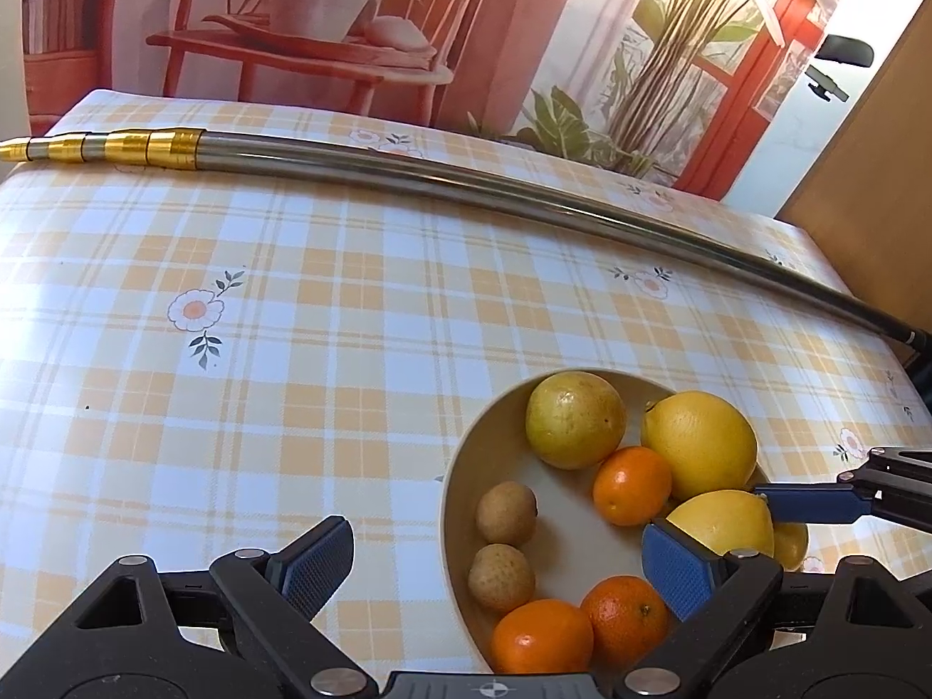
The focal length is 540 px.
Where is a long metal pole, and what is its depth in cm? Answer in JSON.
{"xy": [186, 150], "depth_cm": 29.4}
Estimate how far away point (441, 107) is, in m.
0.703
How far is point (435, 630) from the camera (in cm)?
19.7
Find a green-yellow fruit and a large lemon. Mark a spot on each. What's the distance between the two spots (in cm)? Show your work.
Green-yellow fruit: pixel (574, 416), depth ~ 23.3 cm
Large lemon: pixel (708, 443), depth ~ 24.1 cm
Offset across the image ~ 6.9 cm
Depth offset = 24.1 - 23.3 = 0.8 cm
Total distance = sqrt(offset across the image**2 + depth offset**2) = sqrt(6.9**2 + 0.8**2) = 6.9 cm
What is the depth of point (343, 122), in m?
0.416
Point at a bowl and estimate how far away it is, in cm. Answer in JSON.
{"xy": [574, 548], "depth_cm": 23.5}
